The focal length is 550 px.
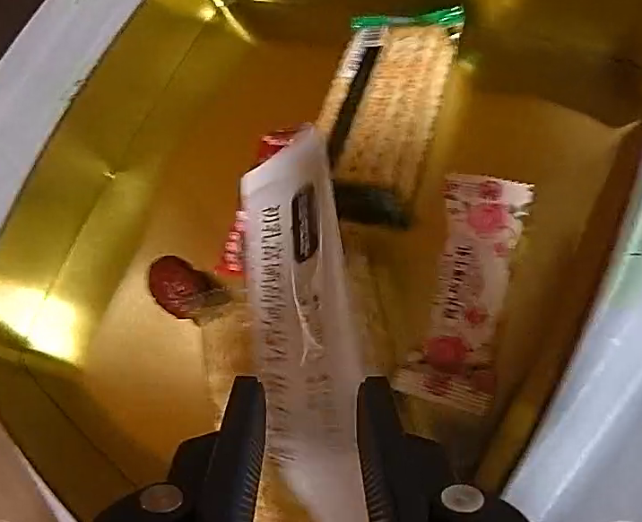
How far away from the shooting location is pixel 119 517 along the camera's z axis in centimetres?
7.3

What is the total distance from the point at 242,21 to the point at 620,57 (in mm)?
218

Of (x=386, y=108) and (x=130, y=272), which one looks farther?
(x=130, y=272)

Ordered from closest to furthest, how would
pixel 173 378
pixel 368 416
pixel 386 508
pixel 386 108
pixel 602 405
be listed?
pixel 386 508 < pixel 368 416 < pixel 602 405 < pixel 386 108 < pixel 173 378

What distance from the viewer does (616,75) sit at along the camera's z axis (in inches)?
7.88

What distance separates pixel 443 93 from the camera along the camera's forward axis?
233mm

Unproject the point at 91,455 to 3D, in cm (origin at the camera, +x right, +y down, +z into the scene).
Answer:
(-11.1, 9.6, 24.1)

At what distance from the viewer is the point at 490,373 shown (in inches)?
6.83

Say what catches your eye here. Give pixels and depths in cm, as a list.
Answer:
- white stick packet (300, 266): 19.0 cm
- red candy (175, 286): 23.9 cm
- cracker pack (394, 105): 21.9 cm
- pink floral packet (466, 284): 17.9 cm
- gold tin box (108, 177): 31.2 cm

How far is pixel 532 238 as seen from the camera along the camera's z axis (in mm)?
198

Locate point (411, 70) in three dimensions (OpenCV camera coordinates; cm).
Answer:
(3.9, -8.1, 22.3)

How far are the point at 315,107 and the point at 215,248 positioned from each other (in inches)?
3.33

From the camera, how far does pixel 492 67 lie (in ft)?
0.745

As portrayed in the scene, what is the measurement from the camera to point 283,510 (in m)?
0.170

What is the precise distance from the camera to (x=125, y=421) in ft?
0.827

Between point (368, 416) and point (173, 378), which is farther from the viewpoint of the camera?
point (173, 378)

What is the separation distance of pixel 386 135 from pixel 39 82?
34.7 centimetres

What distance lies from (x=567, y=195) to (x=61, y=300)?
271 mm
